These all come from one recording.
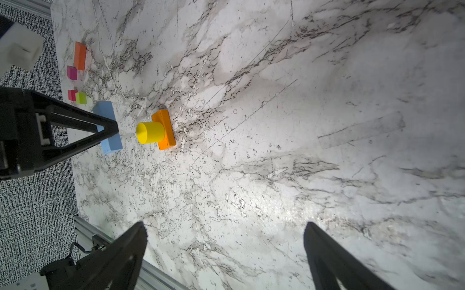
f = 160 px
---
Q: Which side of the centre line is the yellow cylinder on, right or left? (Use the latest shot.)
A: Left.
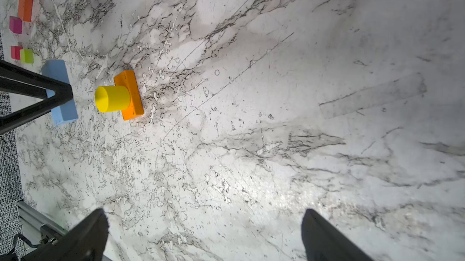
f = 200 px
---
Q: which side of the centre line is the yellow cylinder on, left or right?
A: Left.
